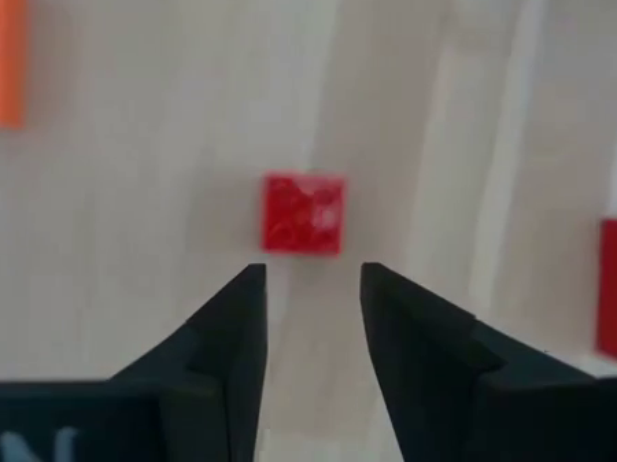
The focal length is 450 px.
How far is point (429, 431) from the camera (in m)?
0.07
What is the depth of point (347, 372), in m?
0.20
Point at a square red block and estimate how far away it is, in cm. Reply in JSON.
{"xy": [303, 215], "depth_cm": 17.7}
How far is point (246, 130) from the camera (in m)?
0.19
